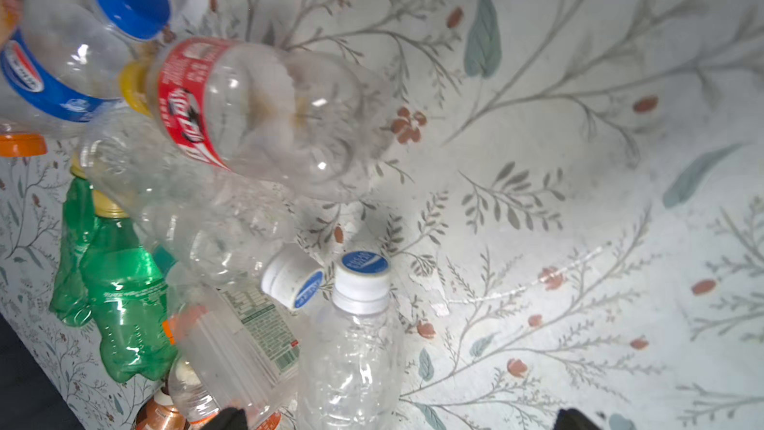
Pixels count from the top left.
If only the left half of the picture were blacked out, would the green bottle located at [123, 277] be mostly blacked out too?

yes

If you swept your gaze across the photo from one side edge to the other, which edge, left or right, should you start from to reach the green bottle located at [123, 277] as late as possible?

right

